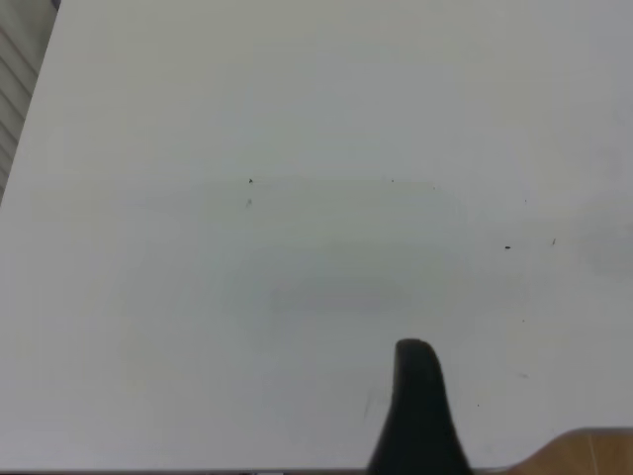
Query: Can you tell if the surface at 112,302 is more than 40 centimeters away from the camera? (Y/N)
Result: Y.
Query: What is the distance between the camera and the surface at 404,206? A rough figure will do.
Result: 49 centimeters.
Query: depth from camera for the surface at 131,302
A rough figure will do.
Result: 47 centimeters.
Query: How far is the surface at 408,263 from me, looking through this camera? A rough figure will do.
Result: 47 centimeters.
Query: Can you tell how far the surface at 528,271 is from the camera? A rough figure will do.
Result: 46 centimeters.
